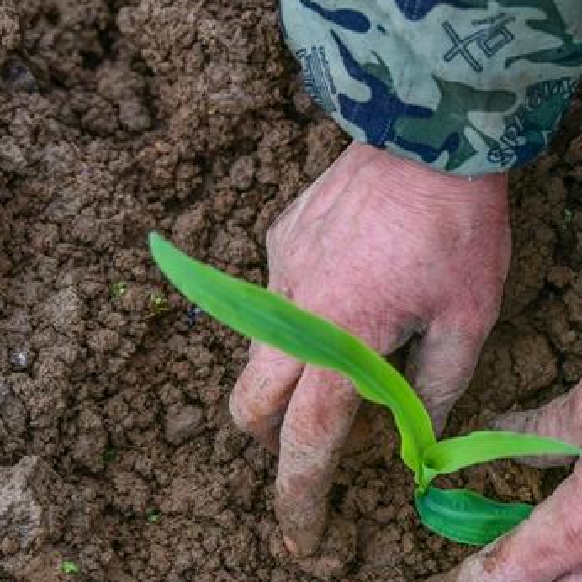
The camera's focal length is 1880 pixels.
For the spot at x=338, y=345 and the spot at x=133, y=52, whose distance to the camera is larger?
the spot at x=133, y=52
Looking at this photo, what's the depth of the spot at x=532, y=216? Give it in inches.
33.2 inches
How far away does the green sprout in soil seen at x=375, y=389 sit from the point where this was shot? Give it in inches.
27.0 inches
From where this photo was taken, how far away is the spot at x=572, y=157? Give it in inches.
33.6 inches
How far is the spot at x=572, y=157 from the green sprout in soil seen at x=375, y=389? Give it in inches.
8.3 inches
